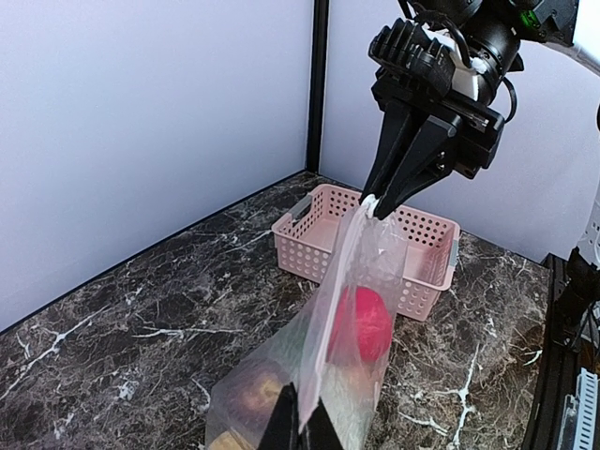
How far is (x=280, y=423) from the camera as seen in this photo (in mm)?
69

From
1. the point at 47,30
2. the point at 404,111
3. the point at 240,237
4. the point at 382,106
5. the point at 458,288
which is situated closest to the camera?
the point at 404,111

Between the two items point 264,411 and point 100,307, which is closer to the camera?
point 264,411

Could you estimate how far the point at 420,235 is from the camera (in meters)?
0.604

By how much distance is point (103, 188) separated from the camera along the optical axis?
505 millimetres

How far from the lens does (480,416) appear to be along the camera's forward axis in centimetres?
32.0

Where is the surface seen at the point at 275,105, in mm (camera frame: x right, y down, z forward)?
(-43, -306, 775)

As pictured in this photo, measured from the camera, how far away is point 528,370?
1.199ft

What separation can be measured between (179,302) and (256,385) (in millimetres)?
261

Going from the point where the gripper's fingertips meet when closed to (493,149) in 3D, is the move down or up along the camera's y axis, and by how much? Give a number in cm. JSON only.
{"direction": "up", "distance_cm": 10.8}

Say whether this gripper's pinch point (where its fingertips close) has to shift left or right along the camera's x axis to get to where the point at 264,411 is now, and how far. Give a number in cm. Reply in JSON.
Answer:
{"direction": "left", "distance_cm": 2.7}

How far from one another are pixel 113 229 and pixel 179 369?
31.1cm

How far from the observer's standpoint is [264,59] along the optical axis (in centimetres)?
68.8

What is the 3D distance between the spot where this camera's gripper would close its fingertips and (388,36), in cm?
15.7

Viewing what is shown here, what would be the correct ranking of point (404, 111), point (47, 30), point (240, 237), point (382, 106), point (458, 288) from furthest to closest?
point (240, 237), point (458, 288), point (47, 30), point (382, 106), point (404, 111)

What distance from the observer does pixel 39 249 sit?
0.434 m

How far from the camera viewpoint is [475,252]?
2.028ft

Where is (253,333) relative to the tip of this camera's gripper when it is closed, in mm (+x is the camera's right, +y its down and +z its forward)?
(-58, 100, 354)

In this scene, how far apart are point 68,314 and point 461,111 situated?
595 mm

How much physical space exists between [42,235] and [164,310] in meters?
0.254

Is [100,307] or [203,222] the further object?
[203,222]

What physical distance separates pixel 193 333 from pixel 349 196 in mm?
402

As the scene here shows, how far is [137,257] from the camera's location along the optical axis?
1.889 ft

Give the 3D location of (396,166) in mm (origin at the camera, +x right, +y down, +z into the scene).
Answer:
(74, -42, 217)

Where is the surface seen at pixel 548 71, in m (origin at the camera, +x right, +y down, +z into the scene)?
(0.543, -0.327, 0.472)

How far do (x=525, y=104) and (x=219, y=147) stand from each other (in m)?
0.693

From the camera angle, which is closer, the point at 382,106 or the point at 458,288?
the point at 382,106
